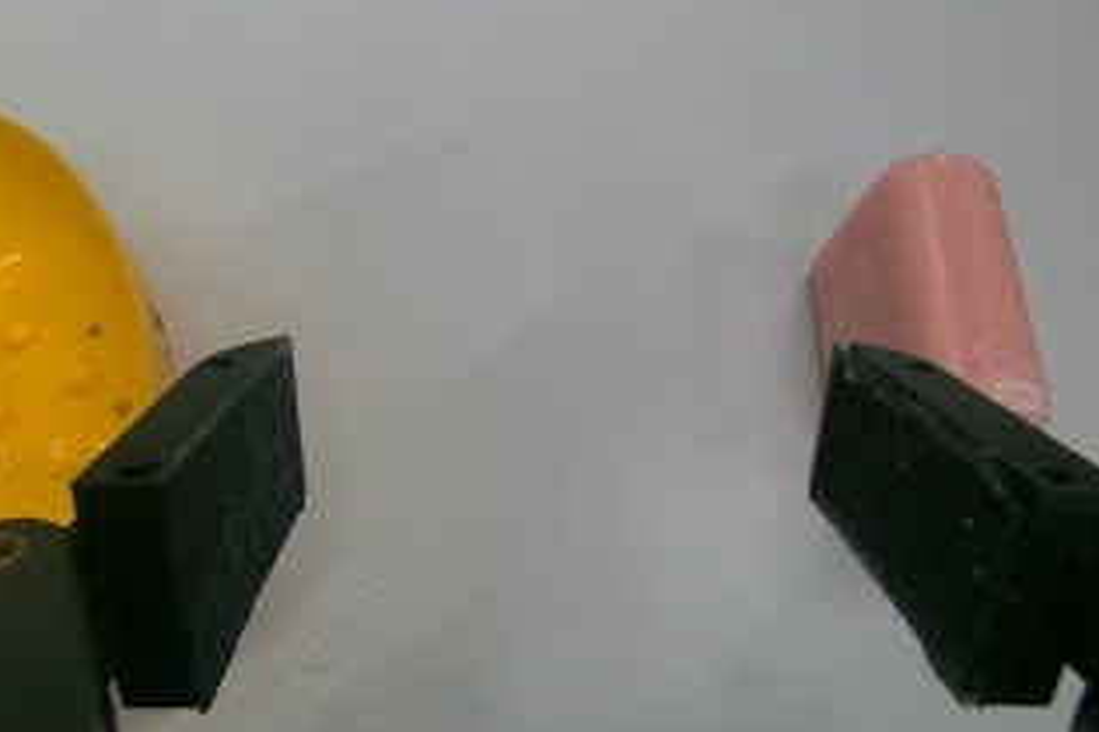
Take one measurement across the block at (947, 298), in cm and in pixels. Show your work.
True size ≈ 5.3 cm
Endpoints: (818, 331), (1018, 281)
Size in the image = √((1018 - 818)² + (331 - 281)²) = 206 px
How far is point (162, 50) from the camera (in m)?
0.255
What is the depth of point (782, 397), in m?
0.220
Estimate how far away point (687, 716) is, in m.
0.185
